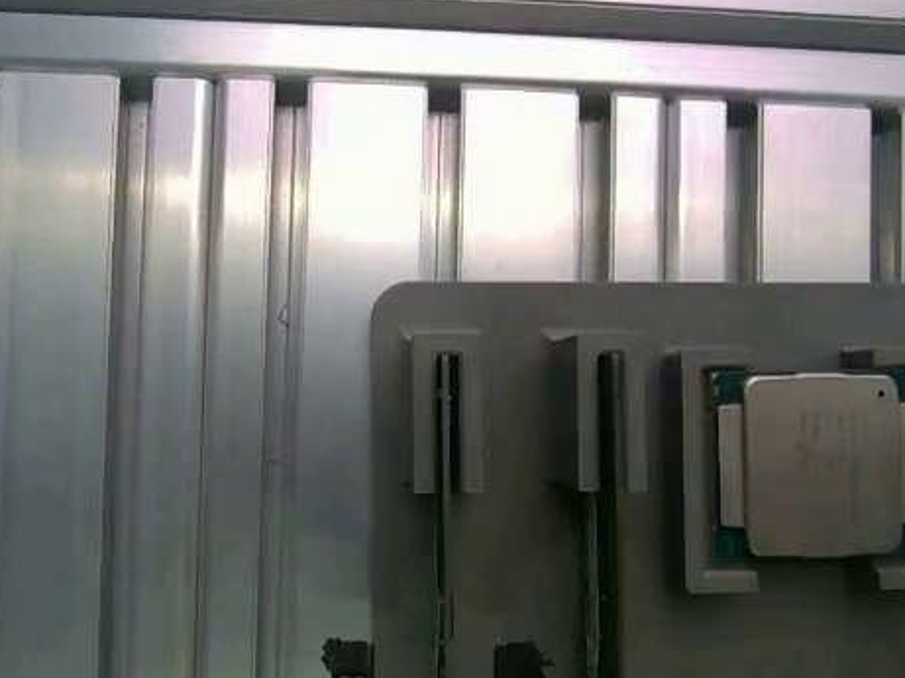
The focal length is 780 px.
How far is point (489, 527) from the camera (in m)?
0.190
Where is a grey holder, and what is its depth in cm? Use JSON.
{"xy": [517, 390], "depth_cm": 19.2}
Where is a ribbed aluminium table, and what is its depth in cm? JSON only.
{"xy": [67, 390], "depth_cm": 19.6}
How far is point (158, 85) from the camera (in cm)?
20.0
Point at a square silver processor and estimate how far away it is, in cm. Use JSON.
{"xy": [811, 466], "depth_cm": 18.0}
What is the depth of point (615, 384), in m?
0.167
